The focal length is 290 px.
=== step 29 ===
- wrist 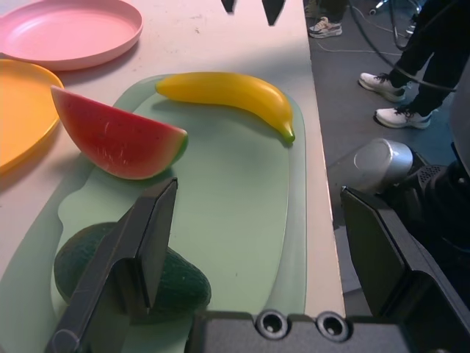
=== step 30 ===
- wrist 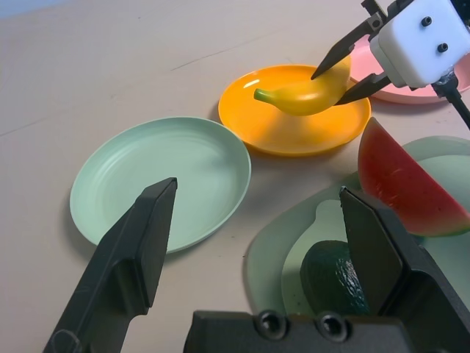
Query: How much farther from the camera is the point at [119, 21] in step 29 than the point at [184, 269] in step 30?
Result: 16.8 centimeters
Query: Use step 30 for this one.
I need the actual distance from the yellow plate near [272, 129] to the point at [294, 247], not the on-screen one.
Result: 16.9 centimeters
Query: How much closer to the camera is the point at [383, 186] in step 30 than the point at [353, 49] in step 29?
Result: 161.4 centimeters
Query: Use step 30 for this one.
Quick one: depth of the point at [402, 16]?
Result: 17.7 centimeters
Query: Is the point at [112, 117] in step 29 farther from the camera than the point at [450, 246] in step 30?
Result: no
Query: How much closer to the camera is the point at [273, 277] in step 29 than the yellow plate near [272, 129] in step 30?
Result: 17.0 centimeters
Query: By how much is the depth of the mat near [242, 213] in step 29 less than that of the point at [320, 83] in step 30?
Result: 6.0 centimeters
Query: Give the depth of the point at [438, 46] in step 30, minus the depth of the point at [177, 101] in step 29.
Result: -16.4 centimeters
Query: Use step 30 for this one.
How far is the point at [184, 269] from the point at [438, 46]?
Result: 26.6 centimeters
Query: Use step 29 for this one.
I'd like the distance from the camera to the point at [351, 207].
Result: 11.7 centimeters
